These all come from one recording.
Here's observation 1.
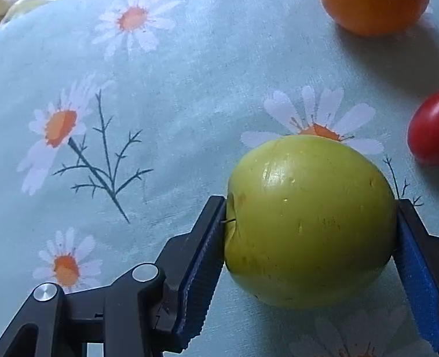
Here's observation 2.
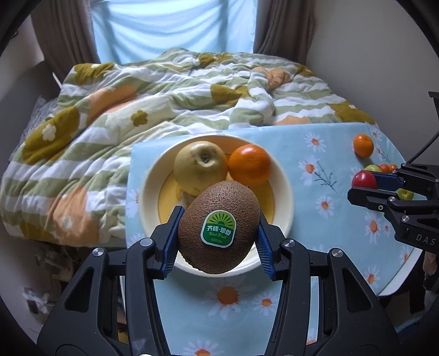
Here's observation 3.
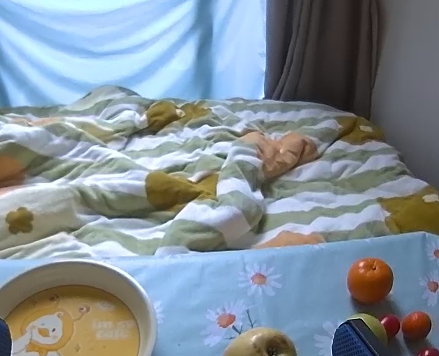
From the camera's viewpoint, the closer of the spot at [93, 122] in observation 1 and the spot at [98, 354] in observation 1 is the spot at [98, 354] in observation 1.
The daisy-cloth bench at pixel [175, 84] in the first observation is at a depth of 0.172 m.
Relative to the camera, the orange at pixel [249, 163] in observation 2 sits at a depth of 0.206 m.
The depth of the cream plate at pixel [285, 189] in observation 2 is 0.212 m.
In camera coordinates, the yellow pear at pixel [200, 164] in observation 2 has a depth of 0.192 m.
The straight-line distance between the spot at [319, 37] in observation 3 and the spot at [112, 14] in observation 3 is 0.842 m.
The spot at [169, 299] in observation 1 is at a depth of 0.080 m.
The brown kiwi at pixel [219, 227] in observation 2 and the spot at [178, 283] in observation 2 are 0.147 m apart.
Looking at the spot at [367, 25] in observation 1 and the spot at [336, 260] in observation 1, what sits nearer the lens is the spot at [336, 260] in observation 1.
